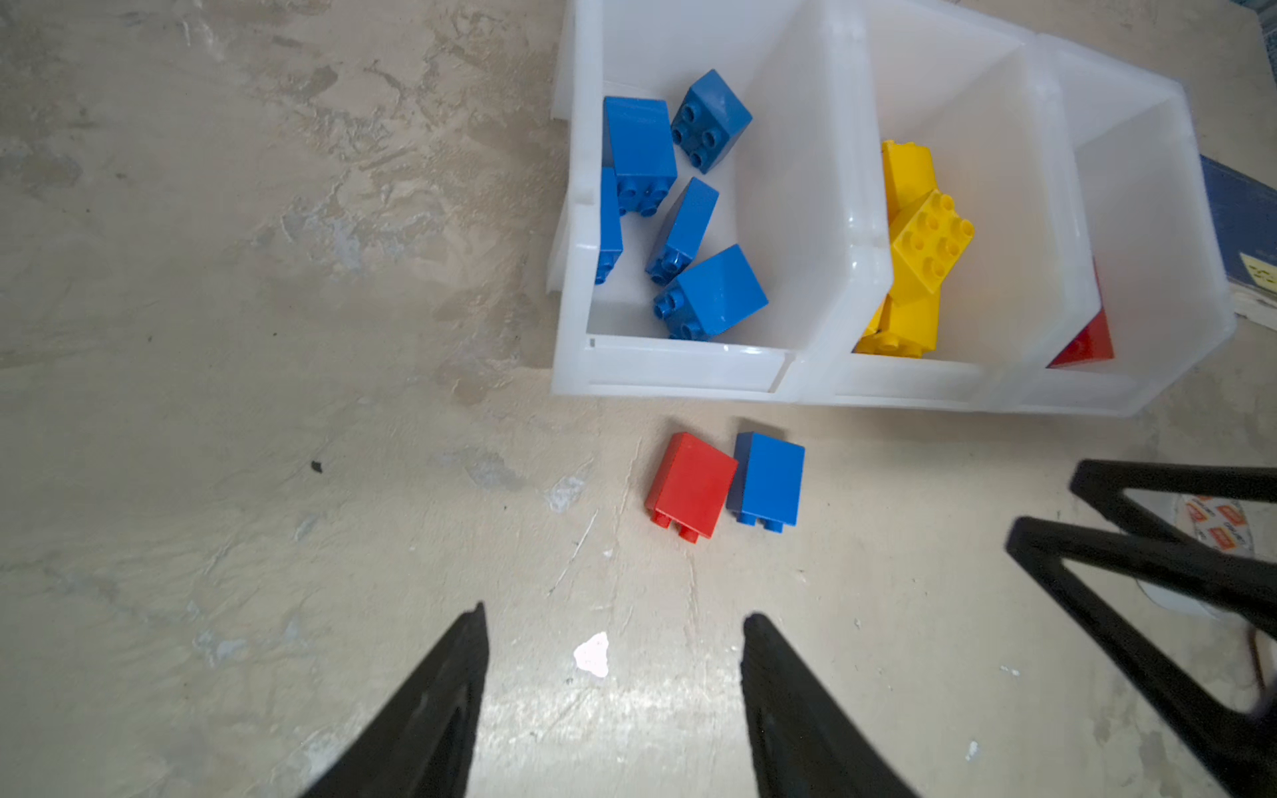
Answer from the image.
**Would you mind estimating how wide the red lego at (694, 477) is? Roughly is fine.**
Approx. 36 mm

**What is the distance between the camera and the red lego at (694, 477)? Roughly is fine.**
Approx. 215 mm

**Kindly provide the distance between the blue brick at (711, 120) and the red lego at (694, 477). Roughly is fine.**
Approx. 170 mm

